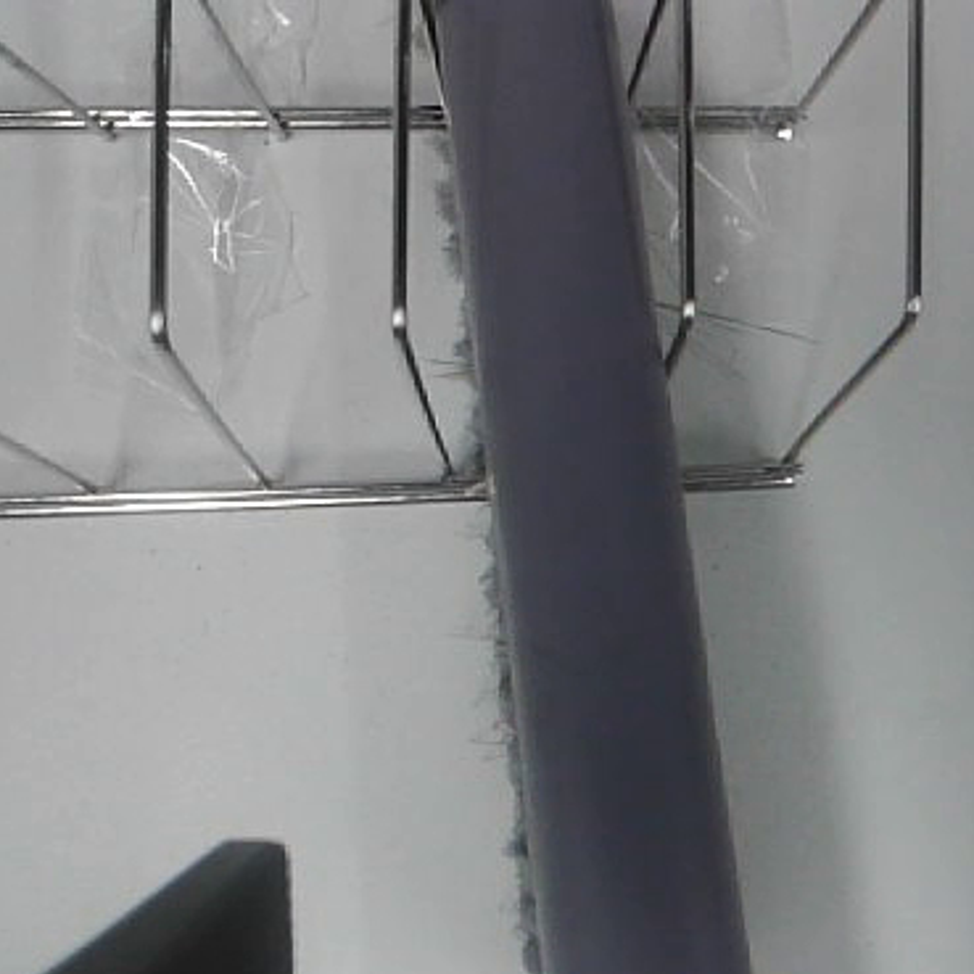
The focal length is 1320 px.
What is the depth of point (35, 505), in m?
0.292
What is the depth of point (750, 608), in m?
0.305
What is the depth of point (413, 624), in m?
0.298
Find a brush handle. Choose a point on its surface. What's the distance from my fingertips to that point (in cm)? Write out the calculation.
Where the fingertips would meet: at (668, 931), depth ~ 12.0 cm
Brush handle: at (626, 819), depth ~ 18.5 cm
Ahead = object depth - fingertip depth = 18.5 - 12.0 = 6.5 cm
Right of the fingertips ~ -0.6 cm
Down from the fingertips ~ 0.1 cm
Distance = sqrt(ahead**2 + right**2 + down**2) = sqrt(6.5**2 + (-0.6)**2 + 0.1**2) = 6.5 cm
